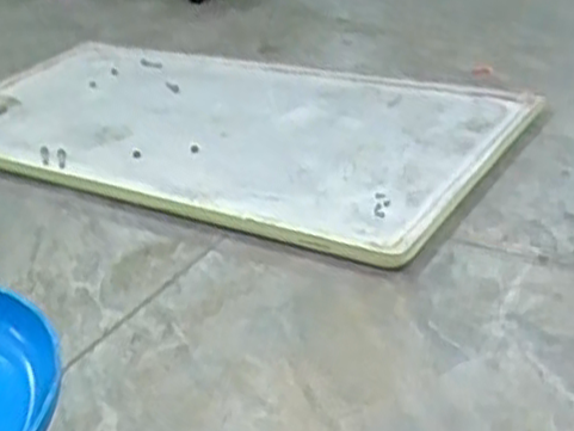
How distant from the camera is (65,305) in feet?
3.997

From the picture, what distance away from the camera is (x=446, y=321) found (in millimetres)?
1059

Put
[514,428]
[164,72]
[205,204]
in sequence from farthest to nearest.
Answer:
[164,72]
[205,204]
[514,428]

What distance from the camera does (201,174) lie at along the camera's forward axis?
147.7cm

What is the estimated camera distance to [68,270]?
4.189 ft

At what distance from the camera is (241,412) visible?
954 mm

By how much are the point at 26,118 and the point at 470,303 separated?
111.7 cm

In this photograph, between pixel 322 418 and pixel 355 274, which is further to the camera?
pixel 355 274

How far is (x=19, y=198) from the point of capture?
151.8cm

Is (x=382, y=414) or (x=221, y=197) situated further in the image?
(x=221, y=197)

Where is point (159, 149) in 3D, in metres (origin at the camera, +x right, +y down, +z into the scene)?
(-0.237, -0.122, 1.555)

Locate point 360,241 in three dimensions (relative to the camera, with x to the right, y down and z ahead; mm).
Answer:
(106, 38, 1200)

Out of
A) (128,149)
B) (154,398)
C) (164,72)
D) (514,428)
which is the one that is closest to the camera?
(514,428)

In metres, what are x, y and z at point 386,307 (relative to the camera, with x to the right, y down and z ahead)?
(0.129, 0.120, 1.096)

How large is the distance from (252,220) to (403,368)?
41.0 centimetres

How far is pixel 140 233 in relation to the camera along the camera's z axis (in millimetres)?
1340

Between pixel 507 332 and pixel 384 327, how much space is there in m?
0.148

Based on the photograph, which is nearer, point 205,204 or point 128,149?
point 205,204

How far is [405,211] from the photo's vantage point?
1.277m

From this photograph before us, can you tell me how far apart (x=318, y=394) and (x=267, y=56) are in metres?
1.425

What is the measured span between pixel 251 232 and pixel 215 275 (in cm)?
10.4

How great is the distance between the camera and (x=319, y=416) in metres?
0.933

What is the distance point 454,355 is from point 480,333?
5.7 cm
